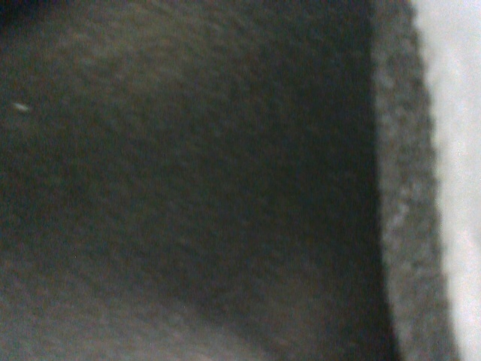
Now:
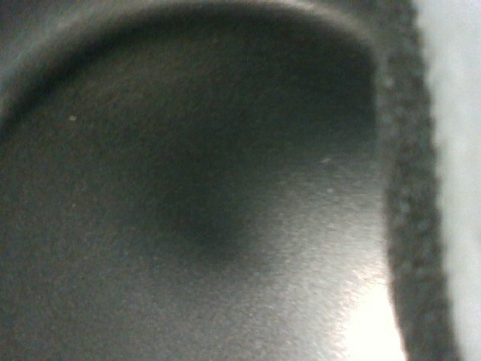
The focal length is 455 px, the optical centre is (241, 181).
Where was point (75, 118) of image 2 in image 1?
[27, 107]
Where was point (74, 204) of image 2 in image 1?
[1, 298]
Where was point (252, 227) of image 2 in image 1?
out of view
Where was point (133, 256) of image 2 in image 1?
out of view
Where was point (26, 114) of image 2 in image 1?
out of view
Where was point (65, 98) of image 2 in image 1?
[7, 58]
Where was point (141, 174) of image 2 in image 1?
[160, 247]
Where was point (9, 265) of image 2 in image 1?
out of view
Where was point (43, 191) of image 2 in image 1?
out of view
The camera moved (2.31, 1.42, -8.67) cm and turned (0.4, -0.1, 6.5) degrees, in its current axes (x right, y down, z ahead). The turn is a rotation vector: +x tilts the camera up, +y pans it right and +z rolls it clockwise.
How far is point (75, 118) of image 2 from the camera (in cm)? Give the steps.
Same point in image 1: (27, 107)
Lens distortion: small
Corrected for the turn = (27, 107) rotated by (-0.4, 0.1, -6.5) degrees = (21, 135)
Shift in x = 21 - 75 = -54 px
Pixels from centre = 21 - 241 = -220 px
Depth = (focal length × move right - pixels from centre × move ahead) / shift = (455 × 2.31 - (-220) × (-8.67)) / (-54) = (1051.05 - 1907.4) / (-54) = -856.35 / (-54) = 15.9 cm
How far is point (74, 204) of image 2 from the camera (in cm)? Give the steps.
Same point in image 1: (1, 298)
Lens distortion: small
Corrected for the turn = (1, 298) rotated by (-0.4, 0.1, -6.5) degrees = (17, 328)
Shift in y = 328 - 204 = 124 px
Pixels from centre = 328 - 181 = 147 px
Depth = (focal length × move down - pixels from centre × move ahead) / shift = (455 × 1.42 - 147 × (-8.67)) / 124 = (646.1 - (-1274.49)) / 124 = 1920.59 / 124 = 15.5 cm
